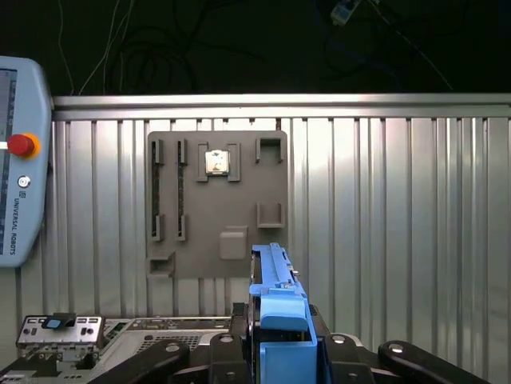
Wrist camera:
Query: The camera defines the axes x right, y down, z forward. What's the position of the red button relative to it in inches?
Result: (-12.5, -2.7, 16.6)
